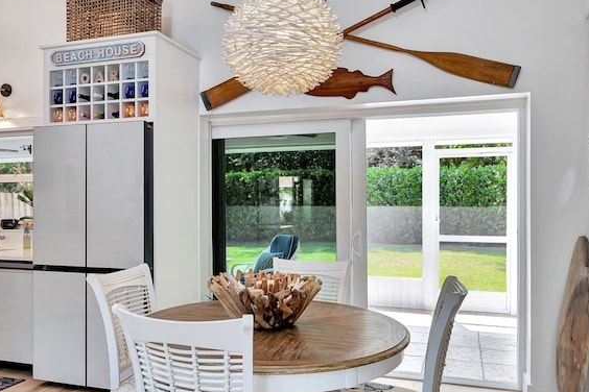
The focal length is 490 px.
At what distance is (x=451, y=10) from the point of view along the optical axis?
10.7 ft

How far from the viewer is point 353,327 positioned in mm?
2059

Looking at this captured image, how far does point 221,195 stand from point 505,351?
2683 mm

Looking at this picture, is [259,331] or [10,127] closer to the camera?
[259,331]

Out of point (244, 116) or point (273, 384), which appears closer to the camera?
point (273, 384)

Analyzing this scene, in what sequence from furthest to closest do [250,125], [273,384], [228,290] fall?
[250,125] → [228,290] → [273,384]

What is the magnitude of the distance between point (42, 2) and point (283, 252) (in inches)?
117

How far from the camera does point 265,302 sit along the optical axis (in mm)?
1918

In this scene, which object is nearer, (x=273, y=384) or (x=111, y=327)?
(x=273, y=384)

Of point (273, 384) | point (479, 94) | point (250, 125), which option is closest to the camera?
point (273, 384)

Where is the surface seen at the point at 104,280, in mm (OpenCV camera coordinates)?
(-899, 404, 2287)

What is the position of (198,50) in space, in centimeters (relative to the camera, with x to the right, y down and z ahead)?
(-74, -112, 378)

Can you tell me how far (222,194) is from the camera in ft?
12.9

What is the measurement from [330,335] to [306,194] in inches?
73.2

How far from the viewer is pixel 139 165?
3.23m

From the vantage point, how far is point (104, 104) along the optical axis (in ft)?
11.4

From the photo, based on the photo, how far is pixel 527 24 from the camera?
3.12 meters

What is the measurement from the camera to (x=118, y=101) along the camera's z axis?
11.2 ft

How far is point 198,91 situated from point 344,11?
4.02 ft

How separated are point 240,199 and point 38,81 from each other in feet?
6.85

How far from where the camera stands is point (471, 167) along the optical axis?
16.9 feet

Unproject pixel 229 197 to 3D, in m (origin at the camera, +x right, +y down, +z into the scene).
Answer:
(-0.52, 0.01, 3.92)

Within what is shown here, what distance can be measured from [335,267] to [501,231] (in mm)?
3054
